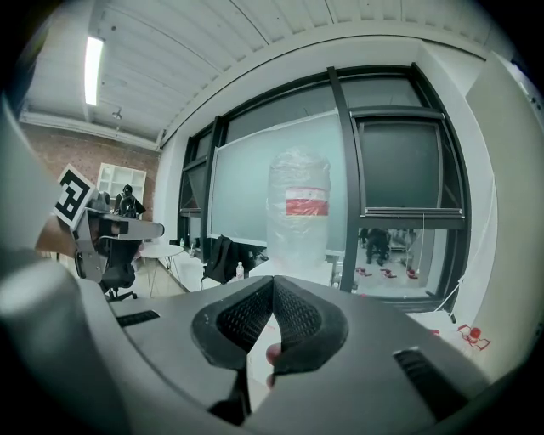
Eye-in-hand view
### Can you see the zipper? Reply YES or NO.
NO

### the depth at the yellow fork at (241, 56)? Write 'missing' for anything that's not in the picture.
missing

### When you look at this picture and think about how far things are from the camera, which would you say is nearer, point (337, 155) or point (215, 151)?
Point (337, 155)

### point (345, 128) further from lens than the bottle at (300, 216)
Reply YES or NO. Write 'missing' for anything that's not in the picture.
YES

